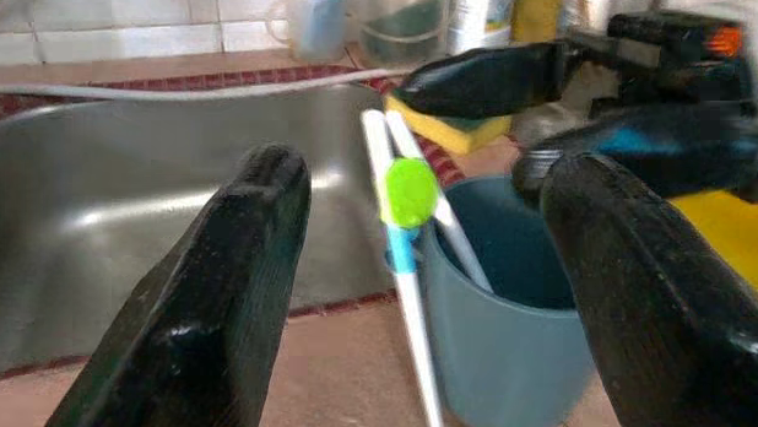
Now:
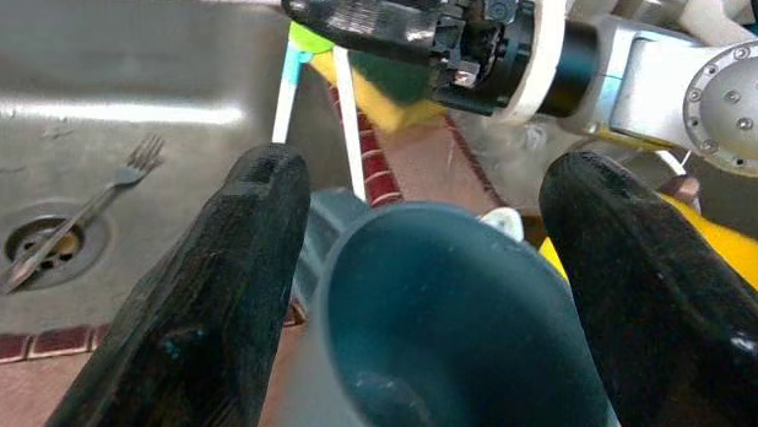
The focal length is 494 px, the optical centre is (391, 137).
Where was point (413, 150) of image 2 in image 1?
[484, 165]
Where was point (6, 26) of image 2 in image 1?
[162, 141]
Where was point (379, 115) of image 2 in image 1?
[451, 144]
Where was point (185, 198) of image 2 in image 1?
[309, 250]
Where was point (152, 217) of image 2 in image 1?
hidden
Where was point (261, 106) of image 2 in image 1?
[353, 165]
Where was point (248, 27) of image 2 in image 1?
[334, 103]
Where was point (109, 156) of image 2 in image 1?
hidden
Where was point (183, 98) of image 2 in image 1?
hidden
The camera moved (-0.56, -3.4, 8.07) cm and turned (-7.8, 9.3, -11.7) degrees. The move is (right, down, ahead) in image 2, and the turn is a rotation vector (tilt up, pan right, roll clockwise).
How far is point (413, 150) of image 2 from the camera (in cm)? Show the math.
Same point in image 1: (484, 165)
Lens distortion: small
Without the rotation = (484, 165) rotated by (7.8, -9.3, 11.7) degrees = (403, 108)
Shift in y = 108 − 150 = -42 px
Pixels from centre = 108 − 137 = -29 px
Depth = (focal length × move down − pixels from centre × move ahead) ÷ shift = (494 × (-3.4) − (-29) × 8.07) ÷ (-42) = (-1679.6 − (-234.03)) ÷ (-42) = -1445.57 ÷ (-42) = 34.4 cm
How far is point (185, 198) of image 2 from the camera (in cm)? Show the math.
Same point in image 1: (309, 250)
Lens distortion: small
Without the rotation = (309, 250) rotated by (7.8, -9.3, 11.7) degrees = (211, 157)
Shift in y = 157 − 198 = -41 px
Pixels from centre = 157 − 137 = 20 px
Depth = (focal length × move down − pixels from centre × move ahead) ÷ shift = (494 × (-3.4) − 20 × 8.07) ÷ (-41) = (-1679.6 − 161.4) ÷ (-41) = -1841 ÷ (-41) = 44.9 cm
